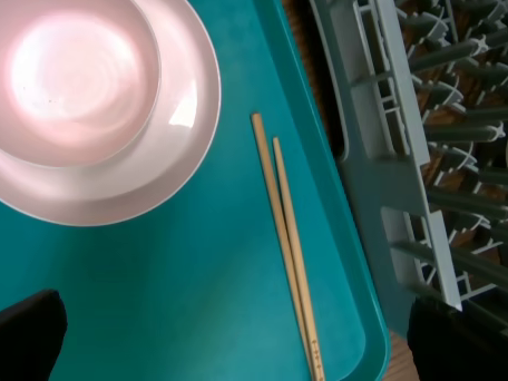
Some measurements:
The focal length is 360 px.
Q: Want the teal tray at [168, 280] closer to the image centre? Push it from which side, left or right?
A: left
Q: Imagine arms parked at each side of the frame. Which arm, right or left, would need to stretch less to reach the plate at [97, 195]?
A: left
